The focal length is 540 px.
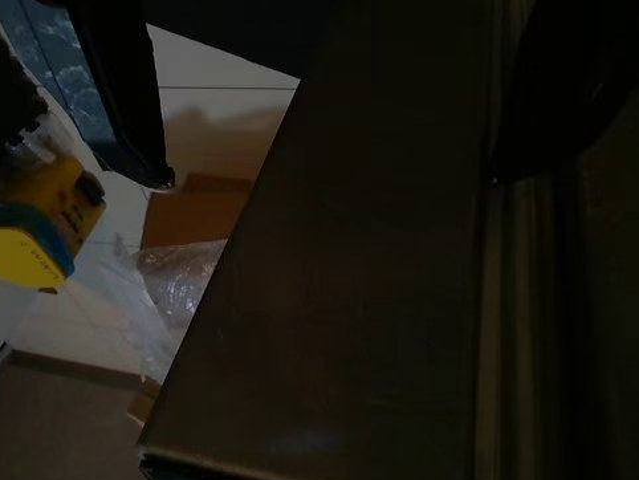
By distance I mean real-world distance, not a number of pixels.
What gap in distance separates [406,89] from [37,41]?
6.9cm

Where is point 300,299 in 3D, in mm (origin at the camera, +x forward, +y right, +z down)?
(85, -3, 9)

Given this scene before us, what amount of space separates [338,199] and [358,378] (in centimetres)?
3.2

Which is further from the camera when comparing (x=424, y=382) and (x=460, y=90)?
(x=460, y=90)

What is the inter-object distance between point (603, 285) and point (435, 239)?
0.033 m

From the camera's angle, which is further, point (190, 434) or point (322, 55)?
point (322, 55)

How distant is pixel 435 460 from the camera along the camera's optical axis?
7.0cm

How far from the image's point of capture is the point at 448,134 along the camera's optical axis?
0.102 m

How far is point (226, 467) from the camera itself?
72 millimetres

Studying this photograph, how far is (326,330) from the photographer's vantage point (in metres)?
0.081

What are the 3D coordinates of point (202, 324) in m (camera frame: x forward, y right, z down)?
(0.084, -0.018, 0.013)

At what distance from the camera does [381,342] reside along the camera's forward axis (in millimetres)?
80

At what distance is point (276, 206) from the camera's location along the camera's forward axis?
3.75 inches

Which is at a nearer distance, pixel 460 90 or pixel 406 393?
pixel 406 393

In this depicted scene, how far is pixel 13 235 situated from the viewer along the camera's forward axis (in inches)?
34.32

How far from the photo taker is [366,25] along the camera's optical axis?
0.124 m

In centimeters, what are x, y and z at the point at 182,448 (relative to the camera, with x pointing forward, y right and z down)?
(7.4, -1.9, 2.9)

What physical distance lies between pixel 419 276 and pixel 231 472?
4.0 cm

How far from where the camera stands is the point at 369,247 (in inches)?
3.49

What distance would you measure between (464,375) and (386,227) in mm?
27

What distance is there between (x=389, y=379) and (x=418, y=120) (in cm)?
5.2
